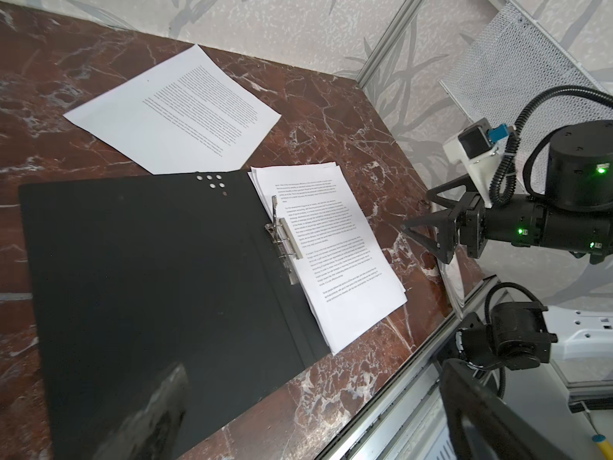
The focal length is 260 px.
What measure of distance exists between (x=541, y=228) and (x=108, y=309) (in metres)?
0.476

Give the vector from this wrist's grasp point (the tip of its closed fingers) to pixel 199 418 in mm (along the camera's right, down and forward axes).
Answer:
(-112, 131, 174)

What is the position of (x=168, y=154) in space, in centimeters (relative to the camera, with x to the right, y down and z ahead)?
(-20.7, -10.7, 39.5)

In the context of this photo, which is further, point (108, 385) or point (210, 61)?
point (210, 61)

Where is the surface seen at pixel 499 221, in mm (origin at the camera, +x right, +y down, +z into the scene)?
(232, -10, 303)

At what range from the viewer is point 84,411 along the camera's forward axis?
0.233 m

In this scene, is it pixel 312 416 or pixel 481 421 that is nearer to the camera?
pixel 481 421

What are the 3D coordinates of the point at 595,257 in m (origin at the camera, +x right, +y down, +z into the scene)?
(0.311, 0.028, 0.268)

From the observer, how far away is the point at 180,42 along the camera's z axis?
529 mm

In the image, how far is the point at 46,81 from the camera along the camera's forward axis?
0.358 meters

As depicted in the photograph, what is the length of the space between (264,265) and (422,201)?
0.520 m

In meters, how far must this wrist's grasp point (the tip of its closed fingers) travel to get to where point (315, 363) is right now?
0.286

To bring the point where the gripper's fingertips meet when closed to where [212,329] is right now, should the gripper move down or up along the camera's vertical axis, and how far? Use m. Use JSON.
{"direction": "down", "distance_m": 0.061}

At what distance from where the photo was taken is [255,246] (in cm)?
39.2

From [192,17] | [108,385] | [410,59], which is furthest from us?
[410,59]

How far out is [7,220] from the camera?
0.271m

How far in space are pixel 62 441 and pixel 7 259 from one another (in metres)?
0.167

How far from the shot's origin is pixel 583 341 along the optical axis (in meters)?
0.353

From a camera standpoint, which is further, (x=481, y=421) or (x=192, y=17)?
(x=192, y=17)

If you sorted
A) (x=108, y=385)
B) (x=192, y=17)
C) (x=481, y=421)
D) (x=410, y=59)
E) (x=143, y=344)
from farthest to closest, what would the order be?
(x=410, y=59)
(x=192, y=17)
(x=143, y=344)
(x=108, y=385)
(x=481, y=421)

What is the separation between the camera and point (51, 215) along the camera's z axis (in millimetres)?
289

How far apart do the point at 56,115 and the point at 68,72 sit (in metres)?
0.085

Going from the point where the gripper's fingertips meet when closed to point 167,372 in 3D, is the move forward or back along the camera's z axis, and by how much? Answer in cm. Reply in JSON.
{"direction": "forward", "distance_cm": 18.0}

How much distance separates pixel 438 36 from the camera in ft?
2.344

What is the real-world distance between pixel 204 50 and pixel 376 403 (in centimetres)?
69.9

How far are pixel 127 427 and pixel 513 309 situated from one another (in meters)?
0.527

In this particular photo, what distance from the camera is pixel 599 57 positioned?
0.502 meters
